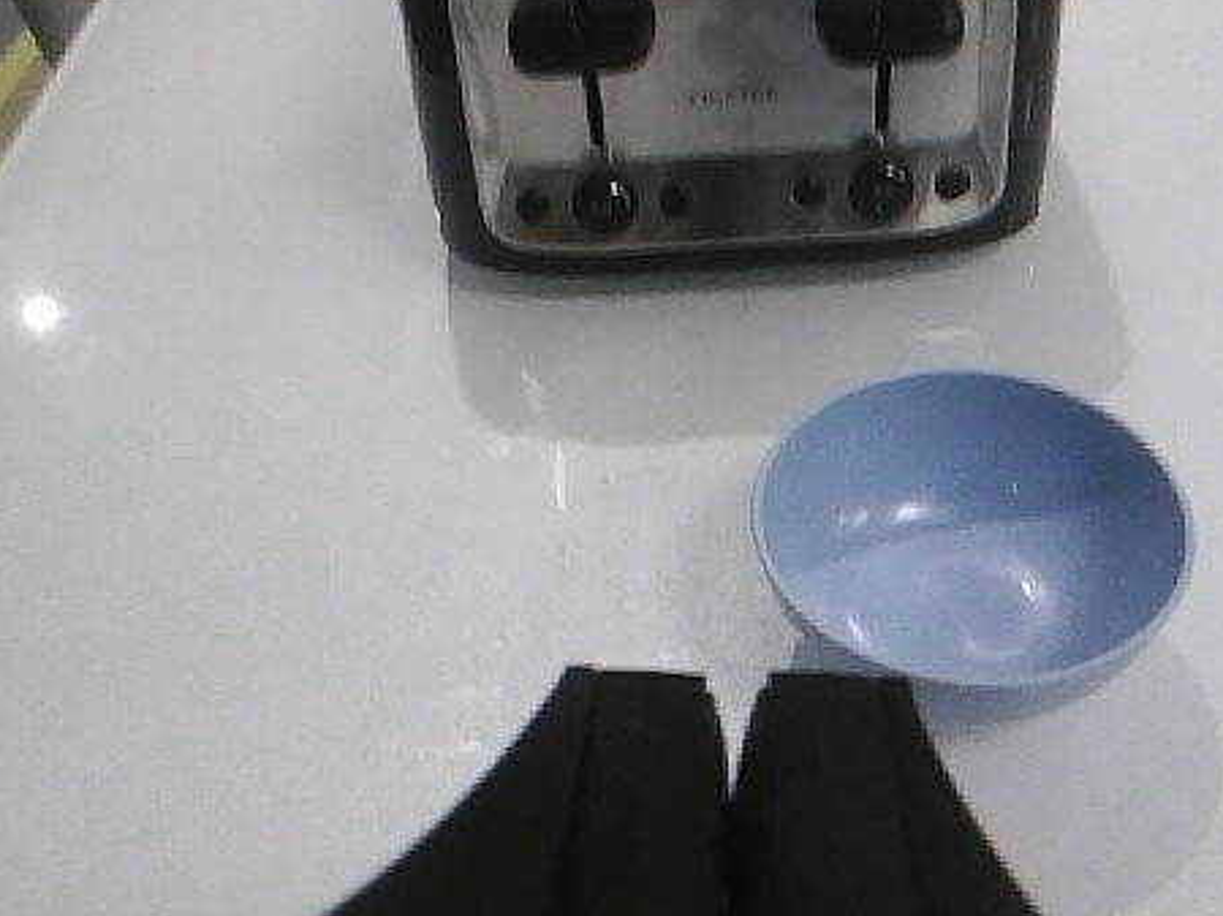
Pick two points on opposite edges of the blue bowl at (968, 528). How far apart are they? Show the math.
Actual span ~ 13.4 cm
Opposite edges: (754, 498), (1190, 560)
Apparent span = sqrt((1190 - 754)**2 + (560 - 498)**2) = 440 px
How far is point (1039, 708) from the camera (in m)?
0.385
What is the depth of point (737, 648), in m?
0.453
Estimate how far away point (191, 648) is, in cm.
46.2
